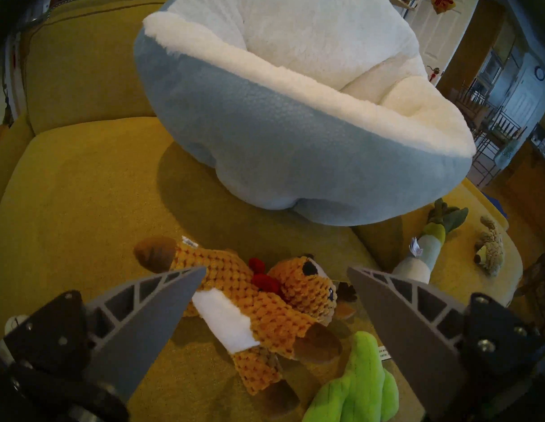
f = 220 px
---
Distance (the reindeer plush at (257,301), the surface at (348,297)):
10.7 cm.
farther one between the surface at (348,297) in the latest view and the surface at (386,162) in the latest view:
The surface at (348,297) in the latest view.
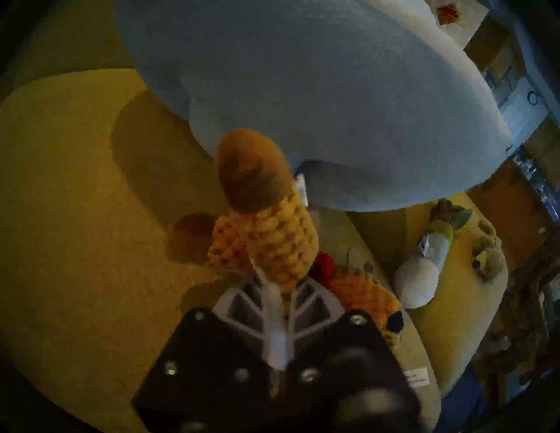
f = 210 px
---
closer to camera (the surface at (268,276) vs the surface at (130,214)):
The surface at (268,276).
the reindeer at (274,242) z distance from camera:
8.8 cm.
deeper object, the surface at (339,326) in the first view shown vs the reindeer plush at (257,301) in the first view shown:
The surface at (339,326) in the first view shown.
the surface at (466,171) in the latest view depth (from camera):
13.2 cm.
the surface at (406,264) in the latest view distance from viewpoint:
25.8 cm.
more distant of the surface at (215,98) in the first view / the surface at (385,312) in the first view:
The surface at (215,98) in the first view.
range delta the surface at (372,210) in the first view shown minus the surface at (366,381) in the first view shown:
4.8 cm.
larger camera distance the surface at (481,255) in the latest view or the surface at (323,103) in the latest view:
The surface at (481,255) in the latest view.
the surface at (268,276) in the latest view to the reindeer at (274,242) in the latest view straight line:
1.8 cm.
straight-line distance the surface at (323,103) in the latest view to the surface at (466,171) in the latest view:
11.8 cm.
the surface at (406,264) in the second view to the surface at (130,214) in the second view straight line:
30.3 cm.
